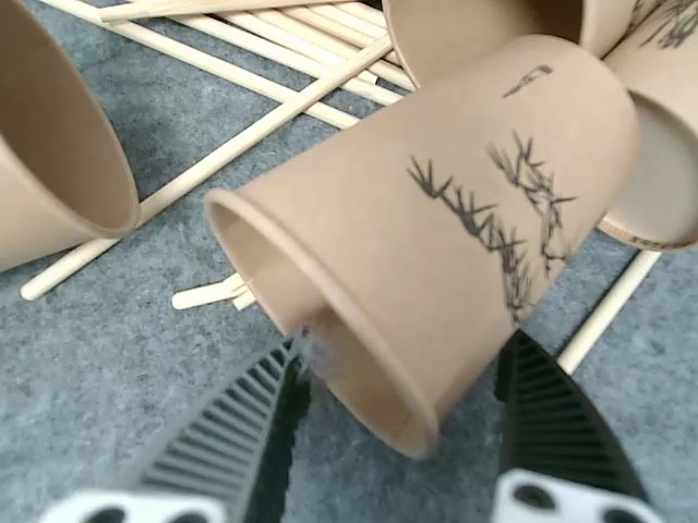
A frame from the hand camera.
Taking depth into account, pixel 664,314 and pixel 180,109 are 0.18m apart.
Of pixel 674,477 and pixel 187,21, nearest the camera position is pixel 674,477.
In this image, the depth of pixel 597,129 is roughly 0.11m.
From pixel 454,369 to pixel 337,83 it is 0.13m.
